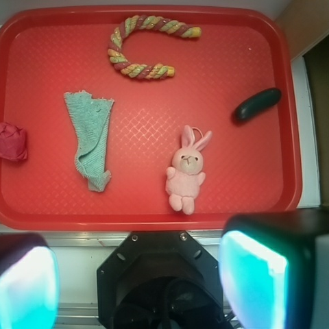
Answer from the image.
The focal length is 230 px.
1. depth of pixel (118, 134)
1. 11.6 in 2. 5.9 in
1.
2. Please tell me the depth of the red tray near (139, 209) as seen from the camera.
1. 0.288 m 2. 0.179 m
1.
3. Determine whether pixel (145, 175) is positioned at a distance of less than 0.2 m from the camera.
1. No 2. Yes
1.
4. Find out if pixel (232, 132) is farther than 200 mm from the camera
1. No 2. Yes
2.
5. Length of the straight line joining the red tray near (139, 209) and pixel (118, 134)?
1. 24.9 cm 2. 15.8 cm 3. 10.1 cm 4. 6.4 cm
3.
